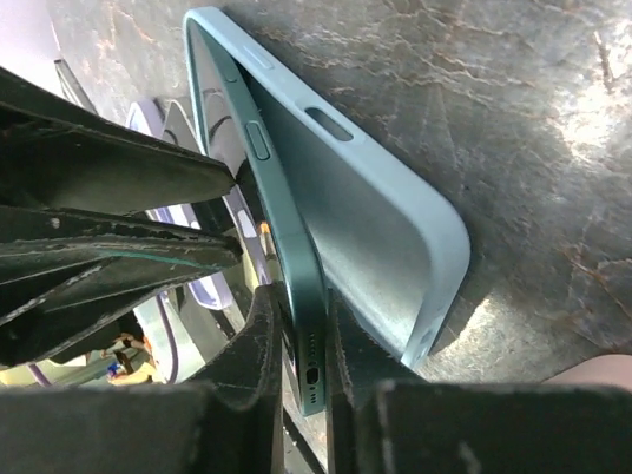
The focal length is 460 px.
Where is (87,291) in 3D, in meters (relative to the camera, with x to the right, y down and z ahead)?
(-0.073, 0.017, 0.146)

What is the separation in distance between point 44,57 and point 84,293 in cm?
62.4

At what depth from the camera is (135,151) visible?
14.4 cm

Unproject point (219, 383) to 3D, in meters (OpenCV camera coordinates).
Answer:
(-0.016, 0.024, 0.076)

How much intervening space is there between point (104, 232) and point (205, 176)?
0.04m

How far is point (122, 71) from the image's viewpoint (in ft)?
1.14

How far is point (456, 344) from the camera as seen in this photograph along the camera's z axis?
13.9 cm

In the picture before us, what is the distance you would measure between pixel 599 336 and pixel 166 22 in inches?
9.22

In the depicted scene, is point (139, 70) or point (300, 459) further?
point (300, 459)

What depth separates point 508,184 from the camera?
4.03 inches

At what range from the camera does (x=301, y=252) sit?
0.11 metres

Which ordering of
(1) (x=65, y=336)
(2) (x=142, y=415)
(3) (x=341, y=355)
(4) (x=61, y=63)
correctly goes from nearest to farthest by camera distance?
(2) (x=142, y=415) → (3) (x=341, y=355) → (1) (x=65, y=336) → (4) (x=61, y=63)

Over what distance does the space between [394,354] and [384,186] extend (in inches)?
1.66

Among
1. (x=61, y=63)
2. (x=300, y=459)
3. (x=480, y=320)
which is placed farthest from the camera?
(x=61, y=63)

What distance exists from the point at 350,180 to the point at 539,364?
69 mm

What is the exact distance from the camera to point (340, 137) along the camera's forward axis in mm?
132

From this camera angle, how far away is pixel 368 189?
123mm

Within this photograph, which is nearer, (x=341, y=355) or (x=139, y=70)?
(x=341, y=355)

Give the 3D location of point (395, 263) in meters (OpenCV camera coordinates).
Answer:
(0.023, 0.008, 0.134)

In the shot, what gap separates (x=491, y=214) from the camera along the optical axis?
110mm

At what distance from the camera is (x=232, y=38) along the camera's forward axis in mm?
161

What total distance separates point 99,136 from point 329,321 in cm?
8.8

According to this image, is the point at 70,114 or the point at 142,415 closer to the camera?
the point at 142,415
